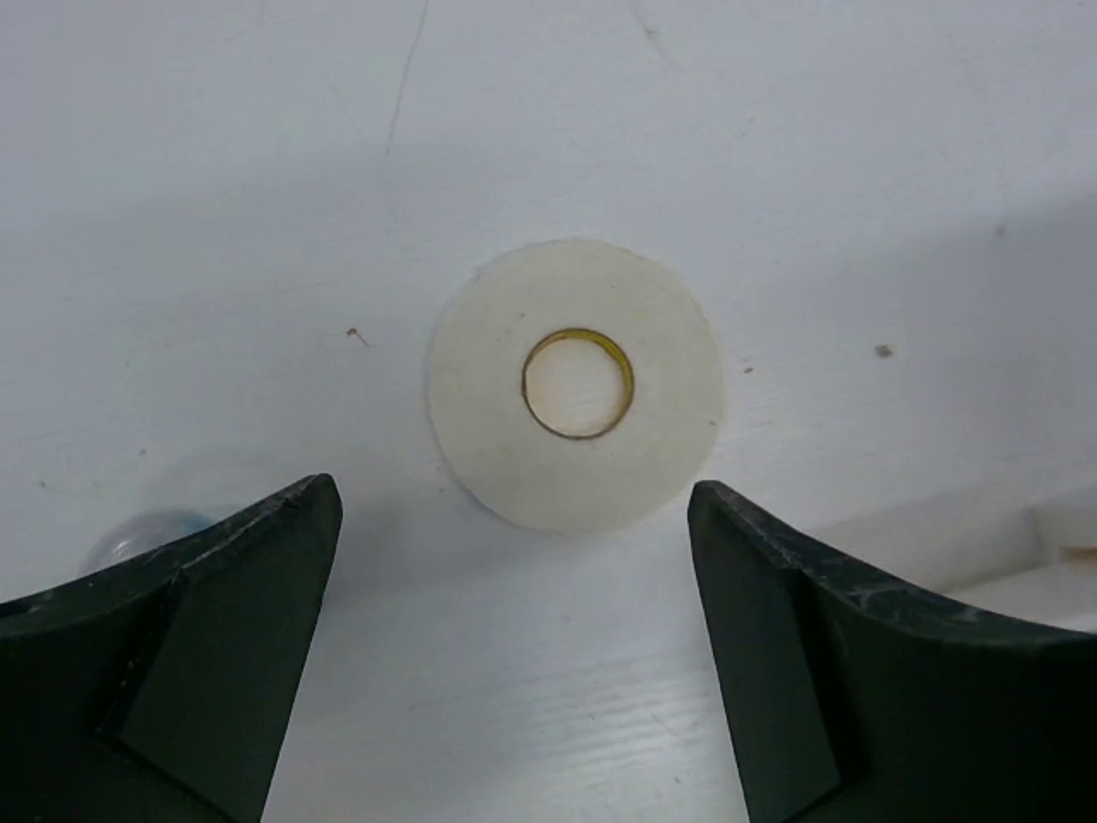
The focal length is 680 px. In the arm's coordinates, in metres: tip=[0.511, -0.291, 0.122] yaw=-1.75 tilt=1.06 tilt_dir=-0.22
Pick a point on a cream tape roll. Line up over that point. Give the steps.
Cream tape roll: pixel (539, 295)
Spot straight below the gripper: (503, 510)
Gap right in the image ≈ 0.012 m
Gap up in the image ≈ 0.080 m
Image right, in the arm's axes = (cos(yaw), sin(yaw)) = (cos(-1.75), sin(-1.75)) = (-0.178, -0.984)
Image up, in the arm's axes = (-sin(yaw), cos(yaw)) = (0.984, -0.178)
Move = gap right × image right + gap up × image up = 0.012 × (-0.178, -0.984) + 0.080 × (0.984, -0.178) = (0.077, -0.026) m
Target = tip + move = (0.511, -0.291) + (0.077, -0.026) = (0.588, -0.317) m
Length of the move = √(0.077² + (-0.026)²) = 0.081 m
Lined up before the move (within 0.02 m)? 0.081 ≥ 0.02, so no
